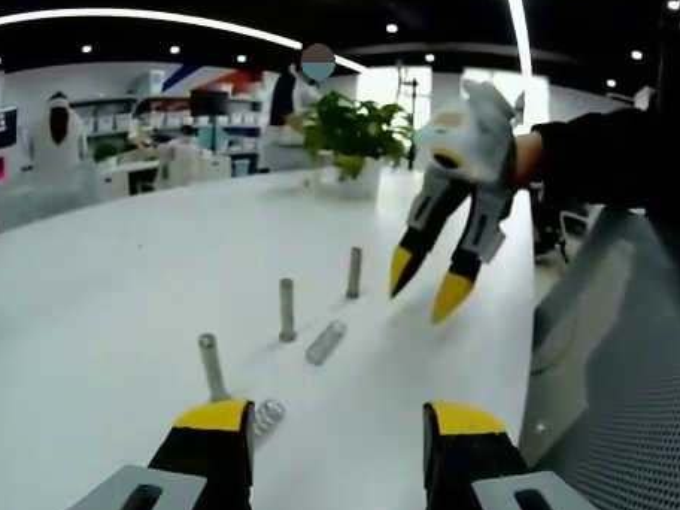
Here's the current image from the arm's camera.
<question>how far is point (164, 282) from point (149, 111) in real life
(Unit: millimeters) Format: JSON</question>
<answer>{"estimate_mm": 4699}</answer>
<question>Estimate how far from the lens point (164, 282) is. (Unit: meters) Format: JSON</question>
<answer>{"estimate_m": 0.371}</answer>
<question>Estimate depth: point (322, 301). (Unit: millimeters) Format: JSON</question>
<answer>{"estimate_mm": 353}</answer>
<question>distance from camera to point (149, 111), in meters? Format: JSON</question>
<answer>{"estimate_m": 3.676}</answer>
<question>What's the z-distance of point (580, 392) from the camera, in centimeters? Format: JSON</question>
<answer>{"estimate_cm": 17.2}</answer>
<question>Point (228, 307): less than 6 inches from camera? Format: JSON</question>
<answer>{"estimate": false}</answer>
